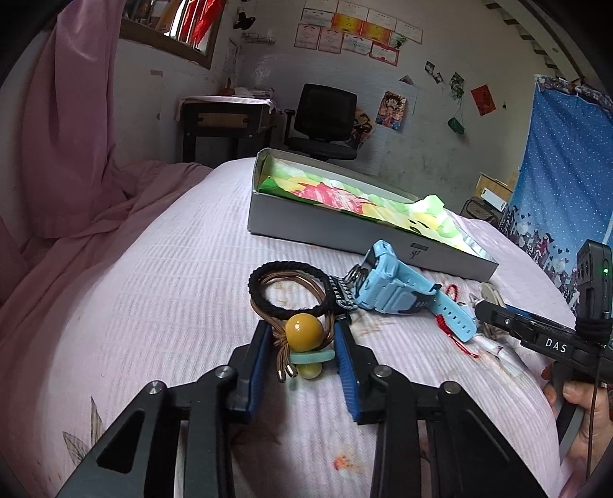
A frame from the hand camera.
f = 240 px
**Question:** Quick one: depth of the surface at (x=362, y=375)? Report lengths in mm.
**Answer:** roughly 77 mm

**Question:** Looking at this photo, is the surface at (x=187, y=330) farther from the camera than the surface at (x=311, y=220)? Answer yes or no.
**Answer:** no

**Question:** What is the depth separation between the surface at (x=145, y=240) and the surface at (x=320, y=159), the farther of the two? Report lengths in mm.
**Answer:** roughly 1367 mm

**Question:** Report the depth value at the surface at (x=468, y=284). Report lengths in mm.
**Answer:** roughly 248 mm

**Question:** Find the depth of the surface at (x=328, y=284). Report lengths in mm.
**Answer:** roughly 145 mm

